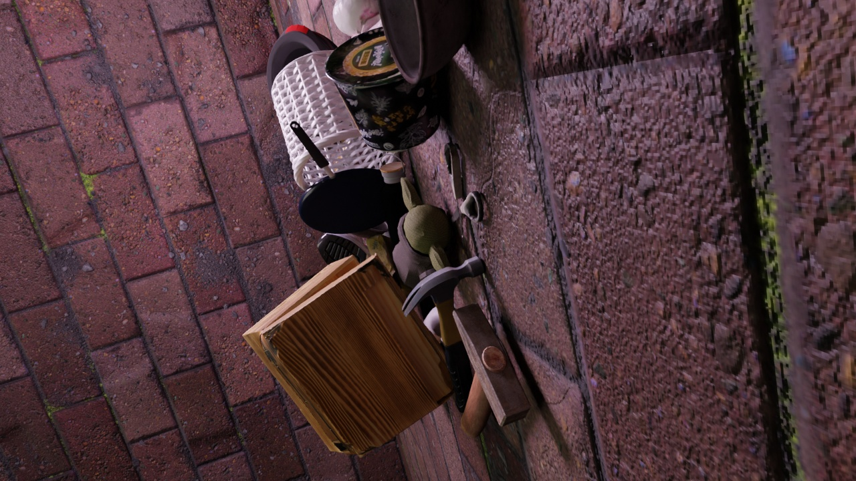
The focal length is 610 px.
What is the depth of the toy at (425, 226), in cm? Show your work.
Edge pixels: (413, 187), (407, 287)
Physical size parallel to the image plane ≈ 15.2 cm
Size in the image = √((413 - 407)² + (287 - 187)²) = 100 px
Depth = focal length × physical size / size in the image = 610 × 15.2 / 100 = 92.7 cm
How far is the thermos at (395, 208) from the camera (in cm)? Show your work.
Edge pixels: (390, 162), (397, 244)
Physical size parallel to the image plane ≈ 14.4 cm
Size in the image = √((397 - 390)² + (244 - 162)²) = 82 px
Depth = focal length × physical size / size in the image = 610 × 14.4 / 82 = 107.1 cm
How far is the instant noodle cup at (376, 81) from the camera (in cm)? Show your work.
Edge pixels: (359, 34), (421, 144)
Physical size parallel to the image plane ≈ 15.6 cm
Size in the image = √((421 - 359)² + (144 - 34)²) = 126 px
Depth = focal length × physical size / size in the image = 610 × 15.6 / 126 = 75.5 cm
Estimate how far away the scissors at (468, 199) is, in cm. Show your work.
Edge pixels: (457, 144), (467, 218)
Physical size parallel to the image plane ≈ 9.7 cm
Size in the image = √((467 - 457)² + (218 - 144)²) = 75 px
Depth = focal length × physical size / size in the image = 610 × 9.7 / 75 = 78.9 cm
